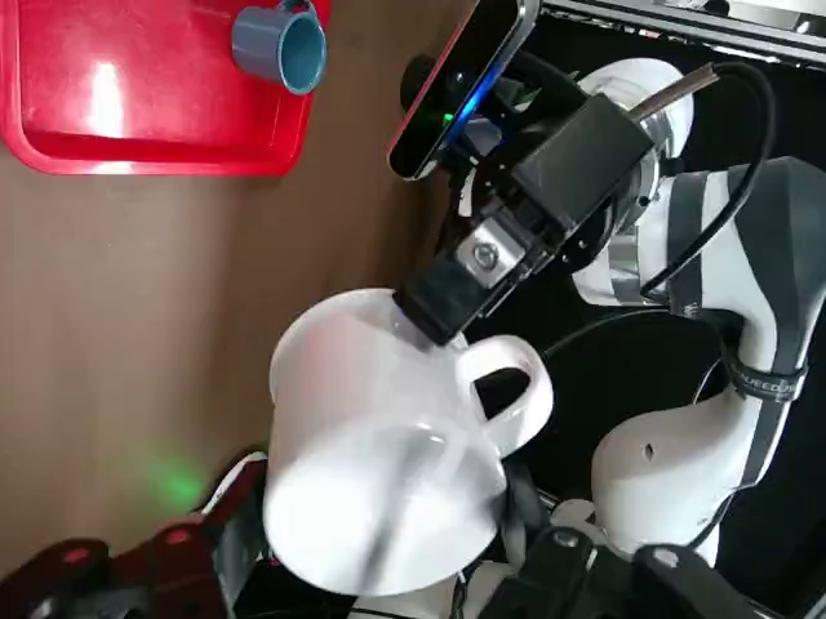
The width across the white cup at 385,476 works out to 6.5 cm.
